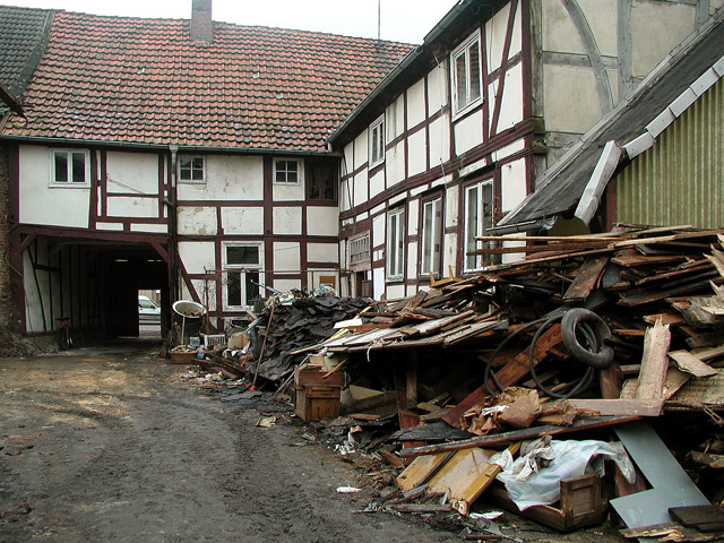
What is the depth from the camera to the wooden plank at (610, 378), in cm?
580.9
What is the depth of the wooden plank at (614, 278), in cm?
635.4
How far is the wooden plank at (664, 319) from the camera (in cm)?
585.9
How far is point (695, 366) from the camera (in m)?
5.262
